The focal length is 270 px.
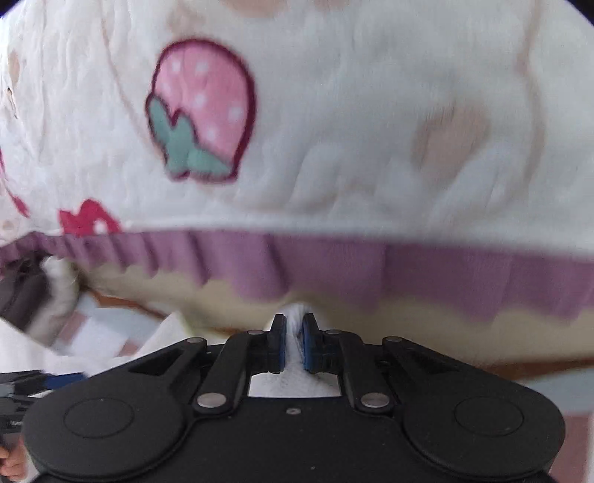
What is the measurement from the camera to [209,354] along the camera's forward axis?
0.084 meters

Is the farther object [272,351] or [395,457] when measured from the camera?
[272,351]

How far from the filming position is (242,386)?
0.064 meters

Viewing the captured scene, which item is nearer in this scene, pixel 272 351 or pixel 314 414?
pixel 314 414

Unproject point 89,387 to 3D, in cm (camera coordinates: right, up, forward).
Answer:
(-5.2, -3.3, 5.0)

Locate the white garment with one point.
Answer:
(293, 382)

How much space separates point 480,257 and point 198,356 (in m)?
0.121

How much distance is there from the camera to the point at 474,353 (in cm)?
13.7

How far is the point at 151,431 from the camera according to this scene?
4.2 cm

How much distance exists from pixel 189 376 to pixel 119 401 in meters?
0.024

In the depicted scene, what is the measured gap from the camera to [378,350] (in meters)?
0.086

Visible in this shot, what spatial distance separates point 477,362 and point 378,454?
141 millimetres

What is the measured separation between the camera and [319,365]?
0.301 feet

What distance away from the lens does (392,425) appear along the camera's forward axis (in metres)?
0.048

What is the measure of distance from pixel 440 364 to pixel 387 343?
0.79 inches

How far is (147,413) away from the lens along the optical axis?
0.047 metres

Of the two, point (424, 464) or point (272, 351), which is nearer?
point (424, 464)

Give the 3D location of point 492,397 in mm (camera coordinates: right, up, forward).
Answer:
(49, -35, 48)
